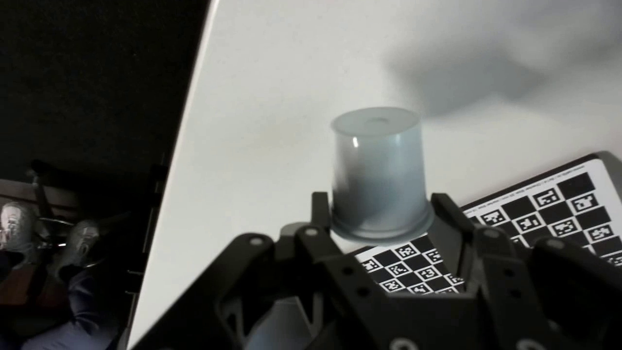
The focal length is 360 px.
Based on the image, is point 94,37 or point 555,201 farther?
point 94,37

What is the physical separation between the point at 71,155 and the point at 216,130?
1.620 metres

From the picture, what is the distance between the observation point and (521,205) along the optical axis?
0.280 meters

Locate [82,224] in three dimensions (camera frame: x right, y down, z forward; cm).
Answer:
(-103.3, 21.5, 159.4)

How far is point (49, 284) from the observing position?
1.639 m

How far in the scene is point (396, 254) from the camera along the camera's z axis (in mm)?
337

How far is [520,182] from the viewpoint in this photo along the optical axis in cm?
27.2

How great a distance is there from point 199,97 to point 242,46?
0.038 m

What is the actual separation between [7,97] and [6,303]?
942 millimetres

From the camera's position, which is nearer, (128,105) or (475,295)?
(475,295)

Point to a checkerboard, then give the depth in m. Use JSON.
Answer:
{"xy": [530, 219], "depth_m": 0.288}

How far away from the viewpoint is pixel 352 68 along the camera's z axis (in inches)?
6.78

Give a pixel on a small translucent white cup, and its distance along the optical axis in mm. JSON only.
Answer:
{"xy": [379, 169], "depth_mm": 138}

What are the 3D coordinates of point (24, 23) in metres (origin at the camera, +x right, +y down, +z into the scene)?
(-0.828, -0.437, 1.021)

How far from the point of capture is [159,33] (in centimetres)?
107.7

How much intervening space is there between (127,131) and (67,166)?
373 mm

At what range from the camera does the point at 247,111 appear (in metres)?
0.189

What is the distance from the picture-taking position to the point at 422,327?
0.276 feet

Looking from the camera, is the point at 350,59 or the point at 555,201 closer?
the point at 350,59
